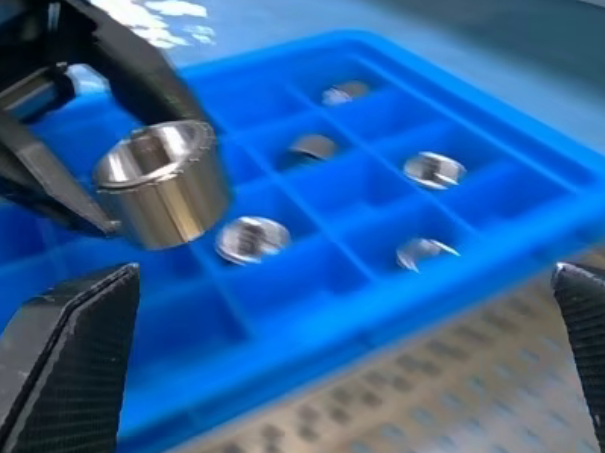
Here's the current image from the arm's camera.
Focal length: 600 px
The spot at pixel column 131, row 176 lies at roughly 16.6 cm from the camera.
Given the held roller near column 163, row 181 and the spot at pixel column 138, row 443, the farther one from the lens is the spot at pixel column 138, row 443.
Of the two, the spot at pixel column 432, row 90 and the spot at pixel column 134, row 67, the farther is the spot at pixel column 432, row 90.
